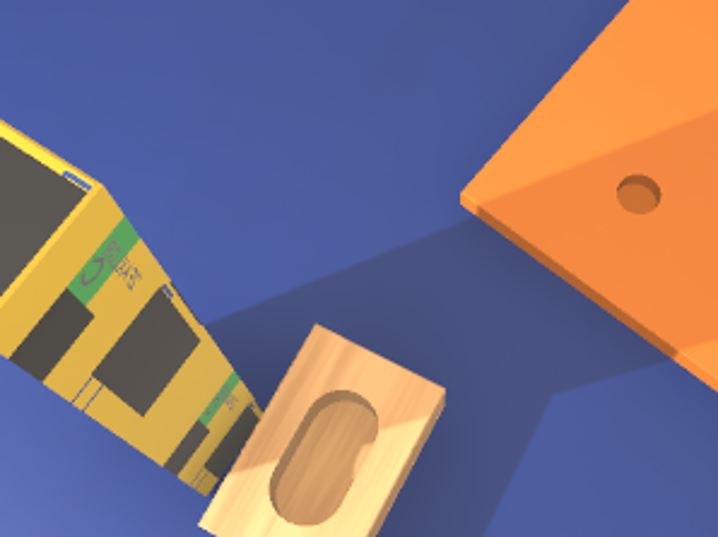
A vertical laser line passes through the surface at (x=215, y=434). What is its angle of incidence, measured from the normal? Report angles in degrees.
Approx. 90 degrees.

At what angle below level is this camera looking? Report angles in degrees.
Approx. 69 degrees.

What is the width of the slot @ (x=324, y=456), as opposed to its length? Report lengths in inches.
Approx. 1 inch.

